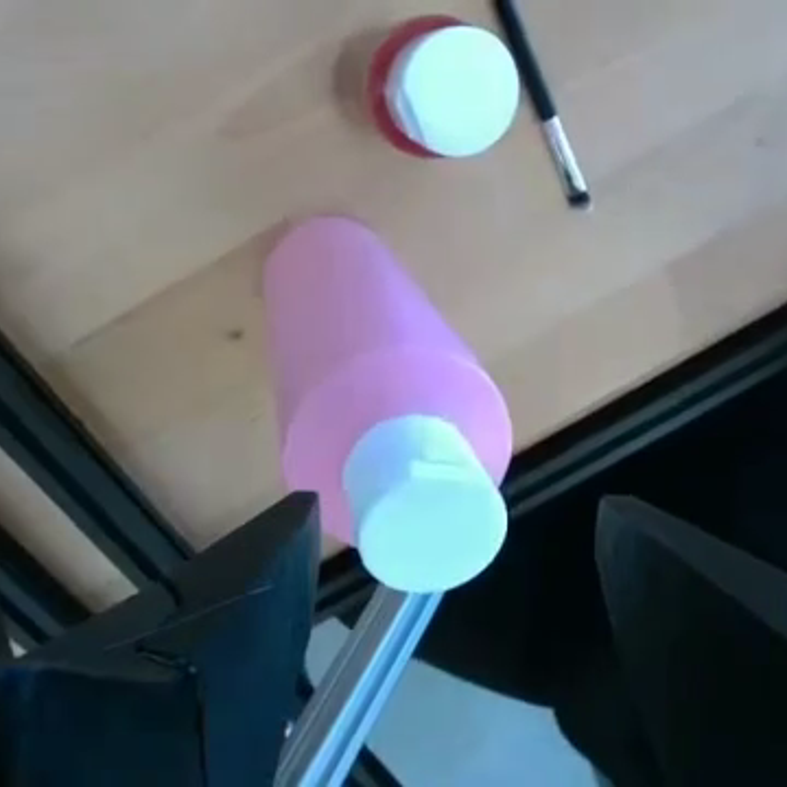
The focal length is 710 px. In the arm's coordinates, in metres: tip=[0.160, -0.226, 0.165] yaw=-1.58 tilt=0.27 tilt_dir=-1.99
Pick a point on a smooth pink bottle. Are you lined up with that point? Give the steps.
Smooth pink bottle: at (368, 394)
Where the gripper would land: (445, 503)
Error right in the picture ≈ -0.006 m
Error up in the picture ≈ 0.006 m
Picture right, in the arm's axes = (cos(yaw), sin(yaw)) = (cos(-1.58), sin(-1.58)) = (-0.009, -1.000)
Picture up, in the arm's axes = (-sin(yaw), cos(yaw)) = (1.000, -0.009)
Move = error right * picture right + error up * picture up = -0.006 * (-0.009, -1.000) + 0.006 * (1.000, -0.009) = (0.006, 0.006) m
Goal = tip + move = (0.160, -0.226) + (0.006, 0.006) = (0.166, -0.220) m
Length of the move = sqrt(0.006^2 + 0.006^2) = 0.008 m
Lined up (within 0.02 m)? 0.008 < 0.02, so yes
